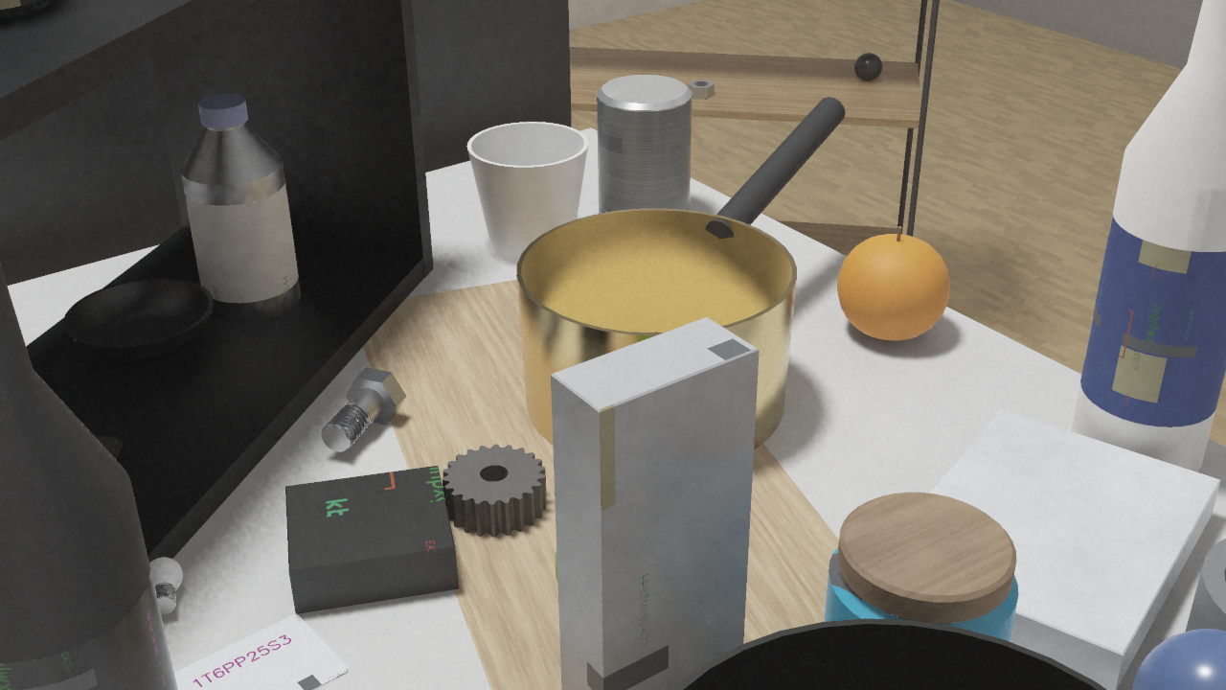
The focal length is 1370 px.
The box at pixel <653, 507> is at a depth of 22.9 in.
The camera sees the bottle at pixel <239, 216> at a depth of 35.4 in.
From the lens, the bolt at pixel <364, 408> is about 32.7 in away.
Of the surface at <80, 18> and the surface at <1101, 353>, the more distant from the viewpoint is the surface at <1101, 353>.
The segment joining the bottle at pixel <239, 216> and the surface at <1151, 502> has a length of 23.0 in.
Measured in 3D, the distance from the box at pixel <653, 507> to the bolt at pixel <364, 408> is 11.8 in.
